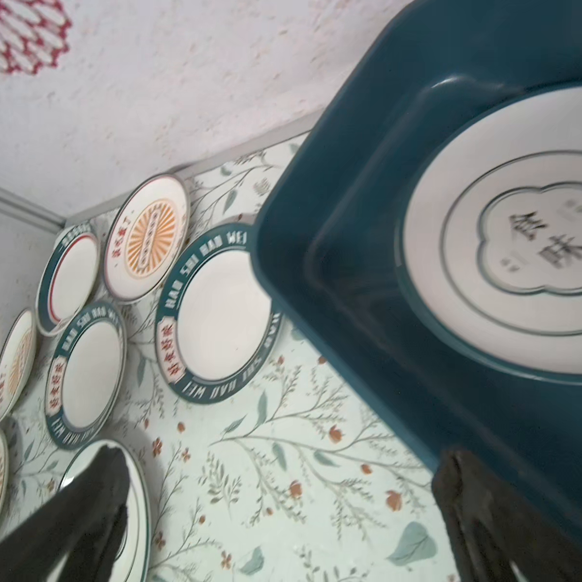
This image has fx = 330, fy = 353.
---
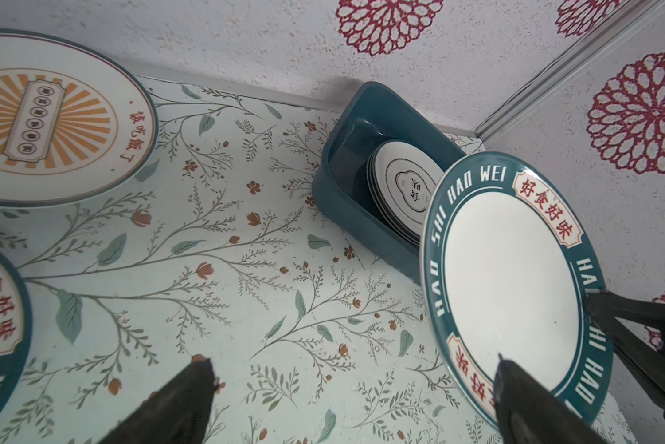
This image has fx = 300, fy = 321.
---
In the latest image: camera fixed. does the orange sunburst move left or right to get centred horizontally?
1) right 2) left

1

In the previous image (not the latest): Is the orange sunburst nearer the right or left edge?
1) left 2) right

1

